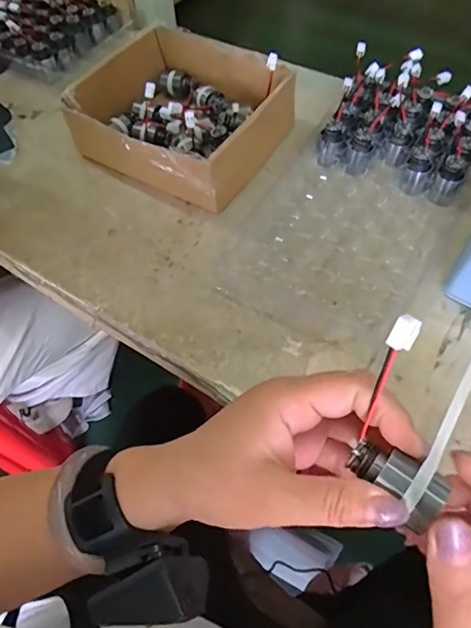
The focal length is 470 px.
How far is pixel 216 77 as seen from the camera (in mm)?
582

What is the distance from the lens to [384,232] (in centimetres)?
45.7

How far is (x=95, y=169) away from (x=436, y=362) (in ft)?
1.409

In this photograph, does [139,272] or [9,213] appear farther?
[9,213]

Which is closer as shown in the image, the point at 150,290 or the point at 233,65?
the point at 150,290

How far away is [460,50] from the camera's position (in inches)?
38.24

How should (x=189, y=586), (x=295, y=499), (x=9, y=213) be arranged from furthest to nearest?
1. (x=9, y=213)
2. (x=189, y=586)
3. (x=295, y=499)

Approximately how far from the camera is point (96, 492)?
0.252 m

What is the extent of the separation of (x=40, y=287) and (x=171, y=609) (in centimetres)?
34.4

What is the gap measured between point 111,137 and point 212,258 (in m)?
0.171

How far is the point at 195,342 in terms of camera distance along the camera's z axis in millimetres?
428

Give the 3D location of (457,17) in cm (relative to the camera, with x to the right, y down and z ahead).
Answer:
(44.0, -58.8, 93.9)

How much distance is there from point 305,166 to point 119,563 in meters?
0.417

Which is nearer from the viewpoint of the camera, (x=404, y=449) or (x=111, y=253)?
(x=404, y=449)

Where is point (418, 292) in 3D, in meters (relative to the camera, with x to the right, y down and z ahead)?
(0.166, -0.020, 0.431)

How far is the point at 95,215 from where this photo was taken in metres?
0.513

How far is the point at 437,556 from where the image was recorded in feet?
0.583

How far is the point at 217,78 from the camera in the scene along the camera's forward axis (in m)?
0.582

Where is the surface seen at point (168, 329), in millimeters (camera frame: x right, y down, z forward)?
(-62, 14, 438)

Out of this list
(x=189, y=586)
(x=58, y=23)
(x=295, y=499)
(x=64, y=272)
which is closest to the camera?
(x=295, y=499)

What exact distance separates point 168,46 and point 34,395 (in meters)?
0.631

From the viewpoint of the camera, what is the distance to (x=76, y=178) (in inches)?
21.61

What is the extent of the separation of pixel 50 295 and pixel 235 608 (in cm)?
36.2
